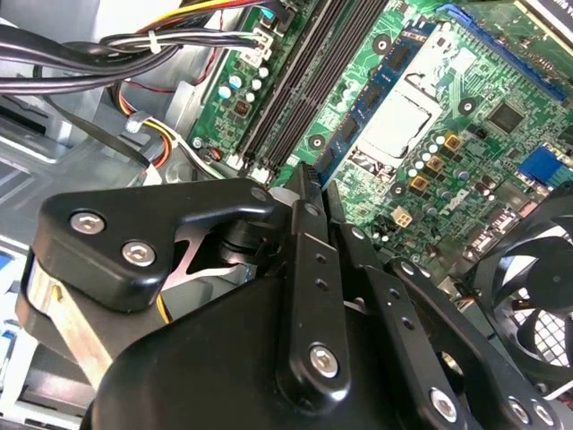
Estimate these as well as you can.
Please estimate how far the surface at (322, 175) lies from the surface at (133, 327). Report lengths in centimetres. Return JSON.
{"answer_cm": 11.6}

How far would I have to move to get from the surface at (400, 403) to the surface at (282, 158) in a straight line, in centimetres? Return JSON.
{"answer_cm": 20.4}

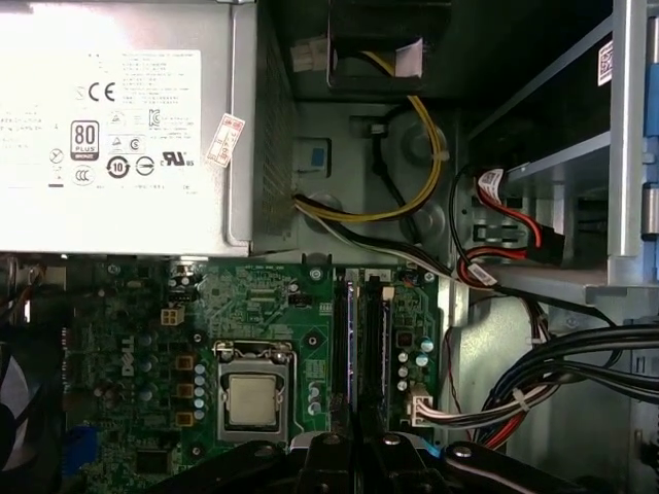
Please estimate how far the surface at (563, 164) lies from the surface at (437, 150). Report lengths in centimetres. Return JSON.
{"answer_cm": 6.6}

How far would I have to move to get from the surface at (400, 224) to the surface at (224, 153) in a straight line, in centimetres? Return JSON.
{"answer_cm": 17.0}

